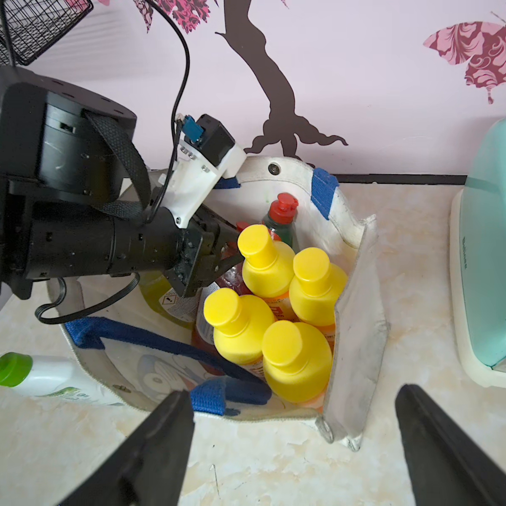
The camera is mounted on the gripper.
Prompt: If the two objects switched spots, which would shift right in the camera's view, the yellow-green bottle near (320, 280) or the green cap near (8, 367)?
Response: The green cap

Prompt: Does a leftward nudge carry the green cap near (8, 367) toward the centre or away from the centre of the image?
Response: Away from the centre

